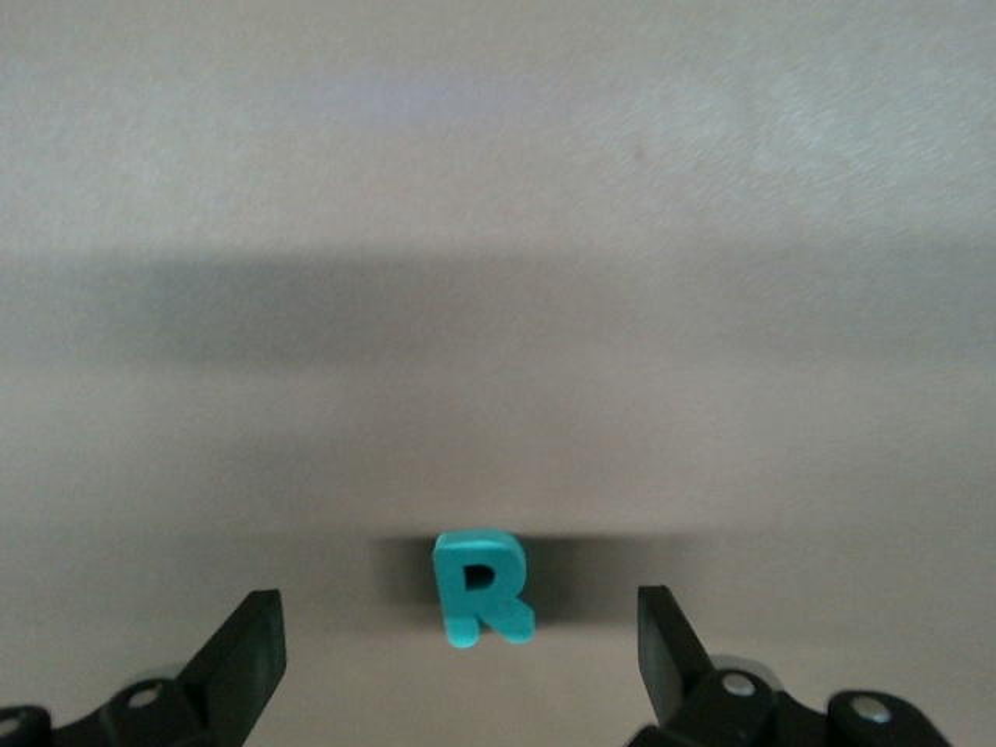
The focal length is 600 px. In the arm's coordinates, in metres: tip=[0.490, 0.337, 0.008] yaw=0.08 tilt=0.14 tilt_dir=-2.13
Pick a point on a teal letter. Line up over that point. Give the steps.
Teal letter: at (478, 564)
Going straight down, the gripper lands at: (464, 583)
Error right in the image ~ 0.004 m
Error up in the image ~ 0.004 m
Image right, in the arm's axes = (cos(yaw), sin(yaw)) = (cos(0.08), sin(0.08)) = (0.997, 0.080)
Image up, in the arm's axes = (-sin(yaw), cos(yaw)) = (-0.080, 0.997)
Move = error right * image right + error up * image up = 0.004 * (0.997, 0.080) + 0.004 * (-0.080, 0.997) = (0.004, 0.004) m
Target = tip + move = (0.490, 0.337) + (0.004, 0.004) = (0.494, 0.341) m
Distance to move = sqrt(0.004**2 + 0.004**2) = 0.006 m
Already lined up (within 0.02 m)? 0.006 < 0.02, so yes
